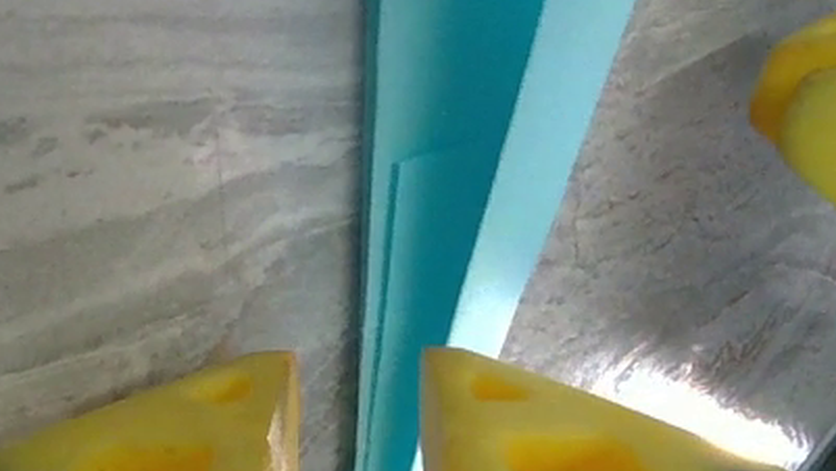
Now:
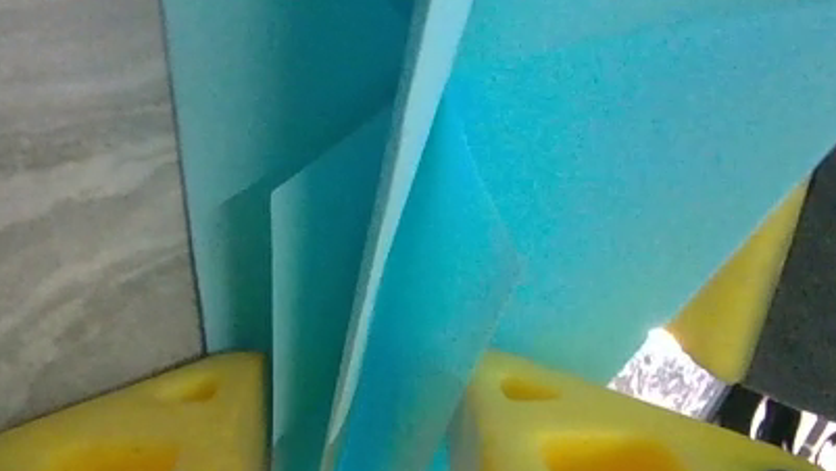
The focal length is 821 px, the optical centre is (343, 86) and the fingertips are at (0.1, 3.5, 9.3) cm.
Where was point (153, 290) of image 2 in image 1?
[333, 246]
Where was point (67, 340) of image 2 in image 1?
[272, 272]
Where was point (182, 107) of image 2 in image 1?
[370, 105]
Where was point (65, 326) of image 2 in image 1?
[273, 260]
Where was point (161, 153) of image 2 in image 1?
[351, 138]
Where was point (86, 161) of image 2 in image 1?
[304, 135]
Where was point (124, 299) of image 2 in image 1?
[313, 248]
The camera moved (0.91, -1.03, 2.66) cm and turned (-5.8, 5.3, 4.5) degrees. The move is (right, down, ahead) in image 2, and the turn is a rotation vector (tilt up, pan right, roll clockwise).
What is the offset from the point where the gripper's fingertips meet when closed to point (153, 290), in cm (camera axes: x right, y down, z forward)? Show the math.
Same point in image 1: (333, 246)
Lens distortion: small
Without the rotation = (333, 246) rotated by (5.8, -5.3, -4.5) degrees = (267, 165)
Parallax in y = 165 − 290 = -125 px
Pixels from centre = 165 − 86 = 79 px
Depth = (focal length × move down − pixels from centre × move ahead) / parallax = (821 × (-1.03) − 79 × 2.66) / (-125) = (-845.63 − 210.14) / (-125) = -1055.77 / (-125) = 8.4 cm
Right of the camera = (x − centre x) × depth / focal length = (153 − 343) × 8.4 / 821 = -1.9 cm
Down from the camera = (y − centre y) × depth / focal length = (290 − 86) × 8.4 / 821 = 2.1 cm
From the fingertips = (right, down, depth) − fingertips = (-1.9, 2.1, 8.4) − (0.1, 3.5, 9.3) = (-2.0, -1.4, -0.9) cm
Between the fingers? maybe
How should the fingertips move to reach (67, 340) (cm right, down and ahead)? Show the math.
Same point in image 1: (272, 272)
Lens distortion: small
Without the rotation = (272, 272) rotated by (5.8, -5.3, -4.5) degrees = (208, 196)
Parallax in y = 196 − 340 = -144 px
Pixels from centre = 196 − 86 = 110 px
Depth = (focal length × move down − pixels from centre × move ahead) / parallax = (821 × (-1.03) − 110 × 2.66) / (-144) = (-845.63 − 292.6) / (-144) = -1138.23 / (-144) = 7.9 cm
Right of the camera = (x − centre x) × depth / focal length = (67 − 343) × 7.9 / 821 = -2.7 cm
Down from the camera = (y − centre y) × depth / focal length = (340 − 86) × 7.9 / 821 = 2.4 cm
From the fingertips = (right, down, depth) − fingertips = (-2.7, 2.4, 7.9) − (0.1, 3.5, 9.3) = (-2.8, -1.1, -1.4) cm
Between the fingers? maybe
